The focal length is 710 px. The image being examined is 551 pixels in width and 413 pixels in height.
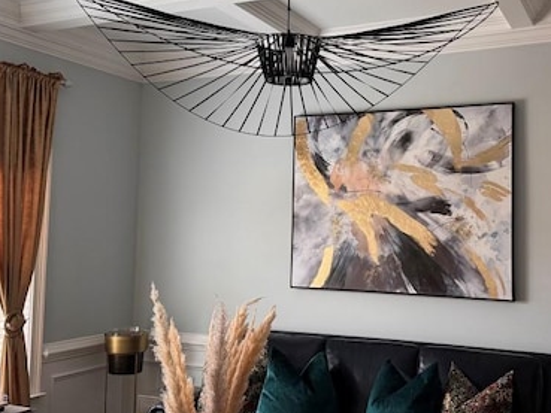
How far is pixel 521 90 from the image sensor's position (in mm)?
3885

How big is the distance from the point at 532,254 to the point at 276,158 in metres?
1.72

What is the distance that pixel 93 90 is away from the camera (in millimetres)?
4716

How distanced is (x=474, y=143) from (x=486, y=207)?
1.22 feet

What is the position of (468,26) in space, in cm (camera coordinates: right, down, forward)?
(106, -100, 382)

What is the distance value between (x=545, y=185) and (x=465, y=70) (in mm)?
817

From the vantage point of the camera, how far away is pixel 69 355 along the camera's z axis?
4543mm

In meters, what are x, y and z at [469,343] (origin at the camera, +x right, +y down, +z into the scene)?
(1.10, 0.78, 3.96)

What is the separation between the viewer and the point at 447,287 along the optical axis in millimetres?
3992

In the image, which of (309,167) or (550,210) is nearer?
(550,210)

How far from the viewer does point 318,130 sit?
4.45 meters

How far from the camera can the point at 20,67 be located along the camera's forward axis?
409 cm

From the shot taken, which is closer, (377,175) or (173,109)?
(377,175)

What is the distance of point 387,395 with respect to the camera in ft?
11.8

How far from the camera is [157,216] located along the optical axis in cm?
508

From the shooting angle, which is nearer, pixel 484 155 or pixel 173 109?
pixel 484 155

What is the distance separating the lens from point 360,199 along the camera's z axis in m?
4.27

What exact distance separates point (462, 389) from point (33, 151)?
269 cm

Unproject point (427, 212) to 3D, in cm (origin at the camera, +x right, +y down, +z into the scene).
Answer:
(88, 3, 405)

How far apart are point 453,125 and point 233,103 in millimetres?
1542

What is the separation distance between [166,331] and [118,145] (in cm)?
290
